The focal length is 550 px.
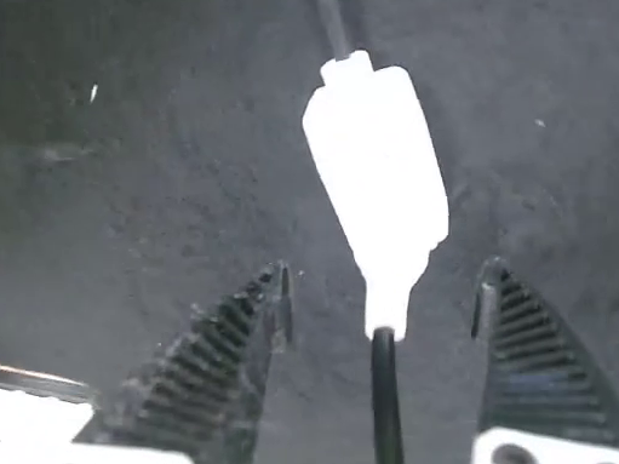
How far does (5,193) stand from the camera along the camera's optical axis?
0.19 meters

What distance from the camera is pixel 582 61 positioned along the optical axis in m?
0.14

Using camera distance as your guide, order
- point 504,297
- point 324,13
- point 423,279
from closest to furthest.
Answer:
1. point 504,297
2. point 324,13
3. point 423,279

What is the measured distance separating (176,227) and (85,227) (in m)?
0.03

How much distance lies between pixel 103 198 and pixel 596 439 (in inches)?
6.32

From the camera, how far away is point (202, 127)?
16.9cm

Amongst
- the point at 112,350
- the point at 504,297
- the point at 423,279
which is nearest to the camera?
the point at 504,297

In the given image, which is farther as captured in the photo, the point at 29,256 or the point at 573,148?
the point at 29,256

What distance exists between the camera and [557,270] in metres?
0.18

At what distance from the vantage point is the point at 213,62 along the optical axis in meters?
0.16

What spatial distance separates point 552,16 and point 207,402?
0.12 meters

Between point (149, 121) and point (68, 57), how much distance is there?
28 millimetres

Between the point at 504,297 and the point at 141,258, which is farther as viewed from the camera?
the point at 141,258

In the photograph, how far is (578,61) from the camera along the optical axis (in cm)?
14.3

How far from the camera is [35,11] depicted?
6.10 inches

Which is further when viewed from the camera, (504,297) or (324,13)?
(324,13)

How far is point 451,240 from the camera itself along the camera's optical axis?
180mm

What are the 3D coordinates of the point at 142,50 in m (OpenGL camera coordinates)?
(-0.048, 0.052, -0.157)

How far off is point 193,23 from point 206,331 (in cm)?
9.1

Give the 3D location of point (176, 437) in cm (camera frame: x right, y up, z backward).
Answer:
(-1.9, -3.0, -8.2)

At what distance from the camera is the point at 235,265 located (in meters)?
0.20

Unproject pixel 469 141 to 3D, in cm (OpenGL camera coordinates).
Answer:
(4.7, 2.7, -16.0)
